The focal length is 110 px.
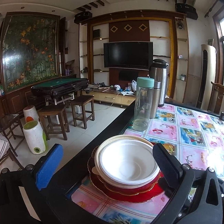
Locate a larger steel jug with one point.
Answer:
[160,81]

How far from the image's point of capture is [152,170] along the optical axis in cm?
18.6

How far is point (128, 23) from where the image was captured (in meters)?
1.930

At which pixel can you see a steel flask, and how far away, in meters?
(156, 100), 0.477 meters

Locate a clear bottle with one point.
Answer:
(143, 105)

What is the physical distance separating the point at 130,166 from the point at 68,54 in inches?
148.90

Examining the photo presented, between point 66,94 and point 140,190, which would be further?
point 66,94

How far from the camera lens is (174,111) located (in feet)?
1.968

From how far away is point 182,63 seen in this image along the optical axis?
5.839ft

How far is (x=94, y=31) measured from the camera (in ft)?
7.741

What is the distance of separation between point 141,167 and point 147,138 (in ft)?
0.563

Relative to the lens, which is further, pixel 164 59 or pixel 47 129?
pixel 164 59

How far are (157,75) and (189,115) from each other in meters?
0.328

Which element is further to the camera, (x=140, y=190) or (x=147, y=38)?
(x=147, y=38)

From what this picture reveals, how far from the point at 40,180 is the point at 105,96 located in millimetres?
2559

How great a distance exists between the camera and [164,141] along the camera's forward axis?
13.84 inches

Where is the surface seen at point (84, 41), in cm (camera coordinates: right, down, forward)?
(-76.6, -204.5, 253.8)

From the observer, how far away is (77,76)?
3123mm

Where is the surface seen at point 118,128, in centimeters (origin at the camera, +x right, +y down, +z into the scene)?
(2.6, 6.7, 42.2)

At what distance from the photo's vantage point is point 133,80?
8.092 feet
